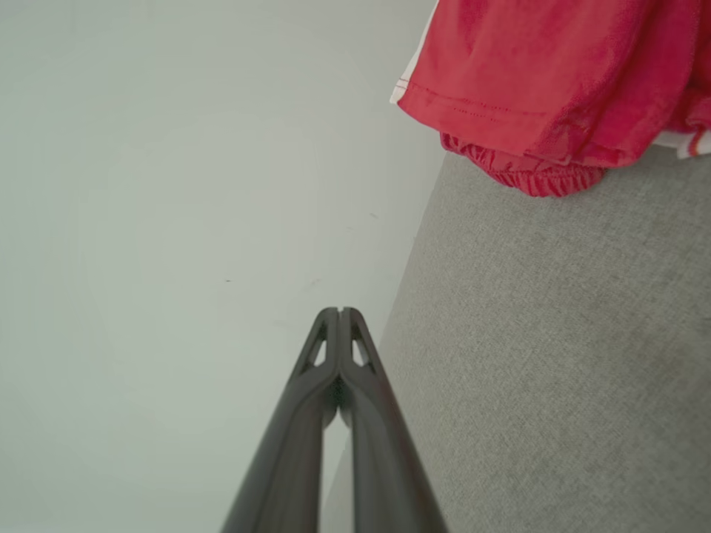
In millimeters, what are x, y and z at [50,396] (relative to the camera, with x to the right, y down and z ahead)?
(-409, 175, 466)

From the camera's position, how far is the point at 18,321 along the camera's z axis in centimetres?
43.1

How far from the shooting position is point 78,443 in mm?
493

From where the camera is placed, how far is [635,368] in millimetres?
151

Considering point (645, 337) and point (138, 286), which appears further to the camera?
point (138, 286)

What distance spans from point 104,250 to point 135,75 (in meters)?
0.198

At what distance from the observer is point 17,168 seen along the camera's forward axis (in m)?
0.377

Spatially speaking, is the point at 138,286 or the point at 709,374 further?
the point at 138,286

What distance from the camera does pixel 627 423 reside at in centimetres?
15.1

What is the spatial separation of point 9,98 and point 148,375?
0.354 meters

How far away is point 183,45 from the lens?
36.5cm

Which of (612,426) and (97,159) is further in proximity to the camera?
(97,159)

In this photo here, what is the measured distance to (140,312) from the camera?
1.456 feet

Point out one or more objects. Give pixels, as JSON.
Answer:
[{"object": "garment", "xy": [559, 81]}]

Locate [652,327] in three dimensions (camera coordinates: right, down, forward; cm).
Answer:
(11.9, 2.5, 14.7)

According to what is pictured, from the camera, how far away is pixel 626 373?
6.07 inches

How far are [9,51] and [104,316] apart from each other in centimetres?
30.1

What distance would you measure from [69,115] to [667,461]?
1.741 feet
